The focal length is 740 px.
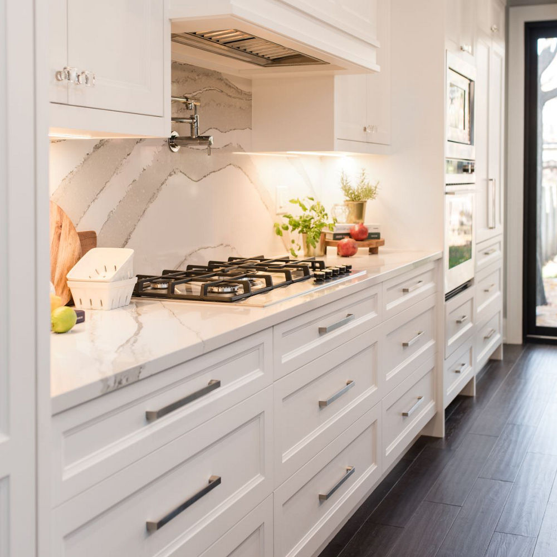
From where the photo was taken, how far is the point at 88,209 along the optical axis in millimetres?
2168

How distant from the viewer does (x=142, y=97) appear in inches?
70.7

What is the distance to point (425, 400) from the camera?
3.41m

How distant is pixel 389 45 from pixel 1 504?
3058 millimetres

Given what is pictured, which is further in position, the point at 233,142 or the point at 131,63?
the point at 233,142

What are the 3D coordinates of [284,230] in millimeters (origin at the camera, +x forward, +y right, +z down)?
(3344, 26, -218)

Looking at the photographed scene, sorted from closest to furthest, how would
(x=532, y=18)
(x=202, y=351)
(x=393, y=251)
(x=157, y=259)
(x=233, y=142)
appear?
(x=202, y=351) < (x=157, y=259) < (x=233, y=142) < (x=393, y=251) < (x=532, y=18)

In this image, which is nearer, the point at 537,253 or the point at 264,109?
the point at 264,109

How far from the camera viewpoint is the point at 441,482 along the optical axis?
2.98 metres

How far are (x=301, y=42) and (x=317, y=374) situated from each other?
3.36 feet

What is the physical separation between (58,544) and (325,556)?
1.40 meters

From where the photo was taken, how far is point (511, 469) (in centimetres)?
311

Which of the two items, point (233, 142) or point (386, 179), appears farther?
point (386, 179)

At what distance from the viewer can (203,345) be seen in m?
1.51

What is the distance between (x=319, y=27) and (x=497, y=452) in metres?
2.02

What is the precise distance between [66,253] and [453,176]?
7.52 ft

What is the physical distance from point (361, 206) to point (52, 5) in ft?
7.20

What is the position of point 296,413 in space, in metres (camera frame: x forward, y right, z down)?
(2.03, 0.05, 0.37)

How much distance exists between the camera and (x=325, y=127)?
305 cm

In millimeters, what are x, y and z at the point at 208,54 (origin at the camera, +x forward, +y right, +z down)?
(2564, -244, -778)

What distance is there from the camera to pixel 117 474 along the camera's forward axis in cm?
129

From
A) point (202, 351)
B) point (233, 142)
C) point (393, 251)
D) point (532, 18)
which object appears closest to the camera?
point (202, 351)

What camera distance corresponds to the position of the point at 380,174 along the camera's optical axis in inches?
145
